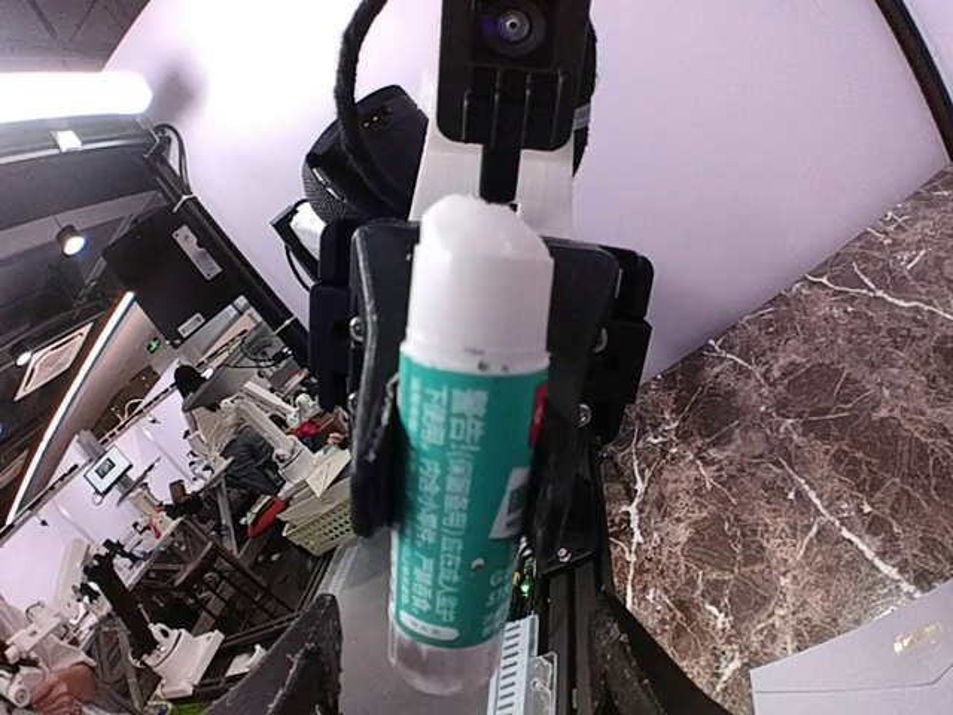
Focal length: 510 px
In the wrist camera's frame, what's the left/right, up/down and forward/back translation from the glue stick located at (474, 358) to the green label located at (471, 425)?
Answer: left by 0.0 inches, down by 0.4 inches, forward by 0.1 inches
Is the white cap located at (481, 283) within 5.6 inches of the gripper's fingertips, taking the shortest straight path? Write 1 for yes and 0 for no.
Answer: 1
